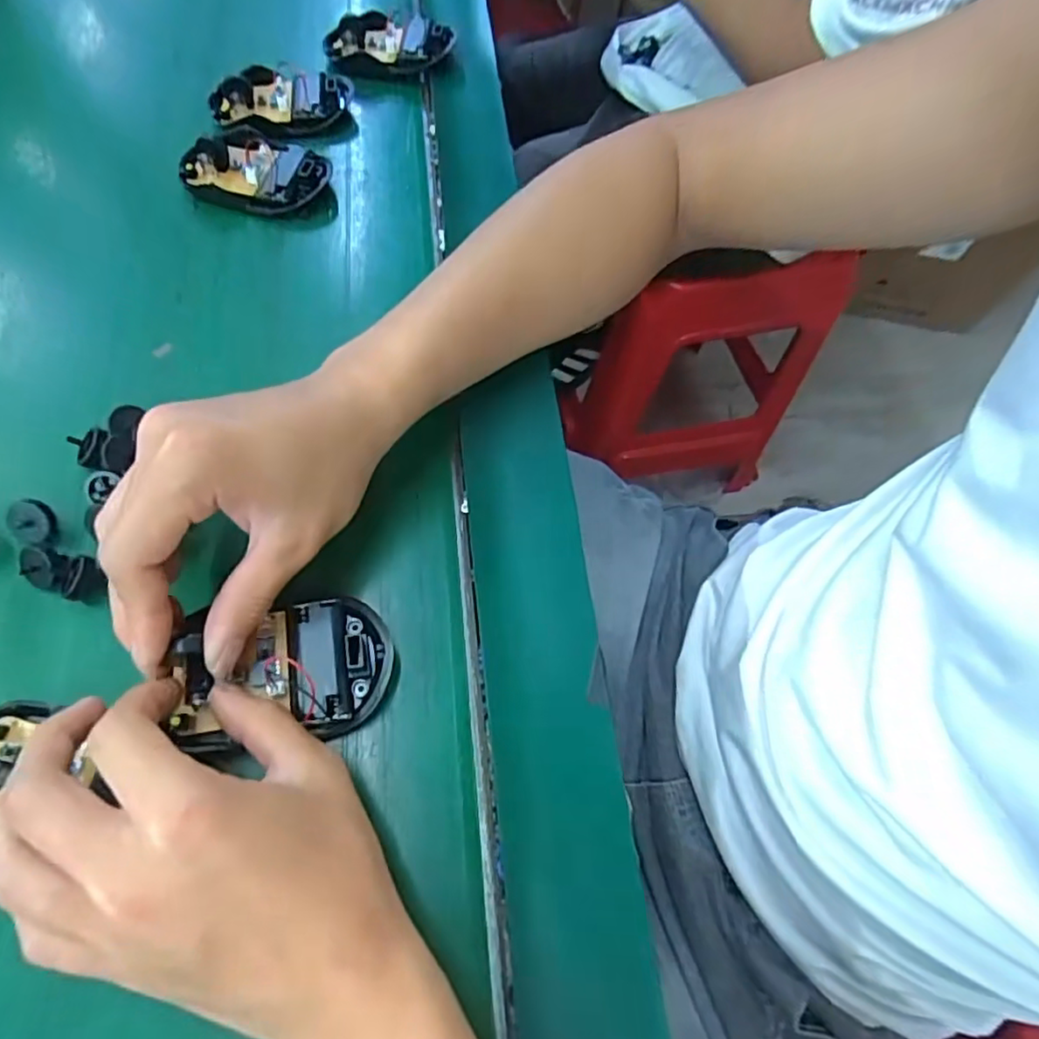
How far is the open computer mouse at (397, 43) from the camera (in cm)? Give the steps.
Edges: (325, 37), (452, 51)
Actual size ≈ 9.2 cm
Size in the image = √((452 − 325)² + (51 − 37)²) = 128 px
Focal length ≈ 620 px
Distance = focal length × actual size / size in the image = 620 × 9.2 / 128 = 44.6 cm
